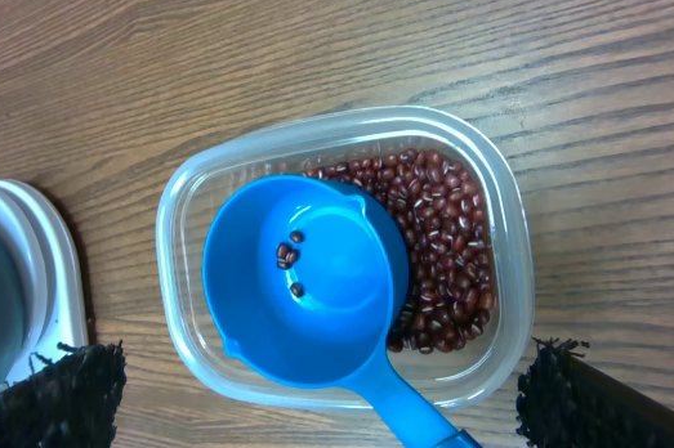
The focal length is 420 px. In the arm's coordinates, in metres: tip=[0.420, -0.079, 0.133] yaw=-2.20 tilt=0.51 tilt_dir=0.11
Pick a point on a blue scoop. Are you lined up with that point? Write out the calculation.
Blue scoop: pixel (309, 337)
Spot straight below the gripper: (393, 298)
Offset right in the image ≈ -0.045 m
Offset up in the image ≈ -0.029 m
Image right, in the arm's axes = (cos(yaw), sin(yaw)) = (cos(-2.20), sin(-2.20)) = (-0.589, -0.808)
Image up, in the arm's axes = (-sin(yaw), cos(yaw)) = (0.808, -0.589)
Move = offset right * image right + offset up * image up = -0.045 * (-0.589, -0.808) + (-0.029) * (0.808, -0.589) = (0.003, 0.053) m
Goal = tip + move = (0.420, -0.079) + (0.003, 0.053) = (0.423, -0.026) m
Distance to move = sqrt(0.003^2 + 0.053^2) = 0.053 m
Lined up (within 0.02 m)? 0.053 >= 0.02, so no
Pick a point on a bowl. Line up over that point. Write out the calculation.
Bowl: pixel (289, 147)
Spot straight below the gripper: (393, 298)
Offset right in the image ≈ -0.045 m
Offset up in the image ≈ 0.058 m
Image right, in the arm's axes = (cos(yaw), sin(yaw)) = (cos(-2.20), sin(-2.20)) = (-0.589, -0.808)
Image up, in the arm's axes = (-sin(yaw), cos(yaw)) = (0.808, -0.589)
Move = offset right * image right + offset up * image up = -0.045 * (-0.589, -0.808) + 0.058 * (0.808, -0.589) = (0.073, 0.002) m
Goal = tip + move = (0.420, -0.079) + (0.073, 0.002) = (0.493, -0.077) m
Distance to move = sqrt(0.073^2 + 0.002^2) = 0.073 m
Lined up before moving (within 0.02 m)? 0.073 >= 0.02, so no
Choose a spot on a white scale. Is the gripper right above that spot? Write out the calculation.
White scale: pixel (3, 202)
Spot straight below the gripper: (393, 298)
Offset right in the image ≈ -0.293 m
Offset up in the image ≈ 0.030 m
Image right, in the arm's axes = (cos(yaw), sin(yaw)) = (cos(-2.20), sin(-2.20)) = (-0.589, -0.808)
Image up, in the arm's axes = (-sin(yaw), cos(yaw)) = (0.808, -0.589)
Move = offset right * image right + offset up * image up = -0.293 * (-0.589, -0.808) + 0.030 * (0.808, -0.589) = (0.197, 0.219) m
Goal = tip + move = (0.420, -0.079) + (0.197, 0.219) = (0.617, 0.140) m
Distance to move = sqrt(0.197^2 + 0.219^2) = 0.295 m
Lined up (within 0.02 m)? 0.295 >= 0.02, so no
